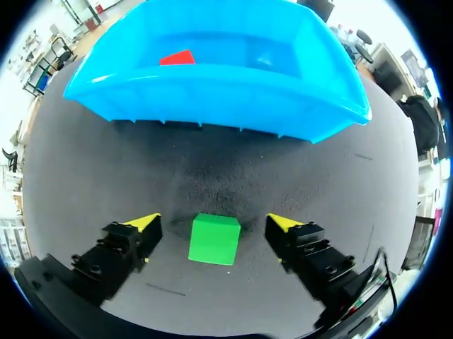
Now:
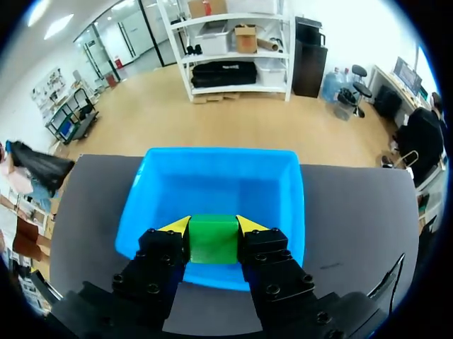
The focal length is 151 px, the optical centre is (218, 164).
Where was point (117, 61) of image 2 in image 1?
[98, 6]
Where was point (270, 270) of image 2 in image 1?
on the gripper
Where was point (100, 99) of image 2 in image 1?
[79, 44]
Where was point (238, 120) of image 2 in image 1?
hidden
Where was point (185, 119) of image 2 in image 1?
hidden
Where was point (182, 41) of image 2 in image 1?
out of view
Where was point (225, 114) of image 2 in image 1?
hidden
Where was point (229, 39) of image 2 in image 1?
out of view
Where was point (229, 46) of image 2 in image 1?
out of view
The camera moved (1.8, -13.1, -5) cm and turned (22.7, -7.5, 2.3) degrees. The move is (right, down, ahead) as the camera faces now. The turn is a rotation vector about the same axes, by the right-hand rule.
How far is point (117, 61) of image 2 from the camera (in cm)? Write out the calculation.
Match in image 1: (98, 6)
Lens distortion: too large to triangulate
Depth: about 235.7 cm
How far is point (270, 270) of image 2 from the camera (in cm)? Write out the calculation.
Match in image 1: it moves with the camera, so can't triangulate
Depth: about 5.7 cm
